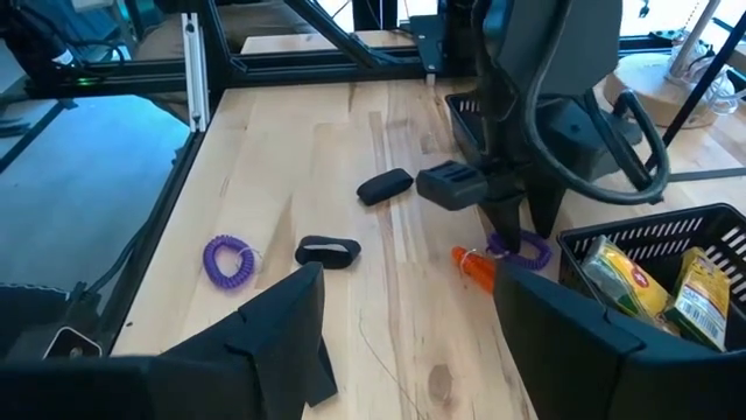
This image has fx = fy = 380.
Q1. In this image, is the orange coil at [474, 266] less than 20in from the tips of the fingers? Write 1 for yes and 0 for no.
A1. 1

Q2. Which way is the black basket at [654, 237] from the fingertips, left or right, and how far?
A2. right: 22cm

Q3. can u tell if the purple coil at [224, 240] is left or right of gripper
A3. left

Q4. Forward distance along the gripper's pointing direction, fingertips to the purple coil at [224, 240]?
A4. roughly 23cm

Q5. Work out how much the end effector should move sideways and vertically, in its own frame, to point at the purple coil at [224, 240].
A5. left: 16cm, down: 10cm

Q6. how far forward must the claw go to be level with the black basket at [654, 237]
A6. roughly 19cm

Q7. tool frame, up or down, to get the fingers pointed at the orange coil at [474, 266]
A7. down

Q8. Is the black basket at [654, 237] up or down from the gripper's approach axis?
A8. down

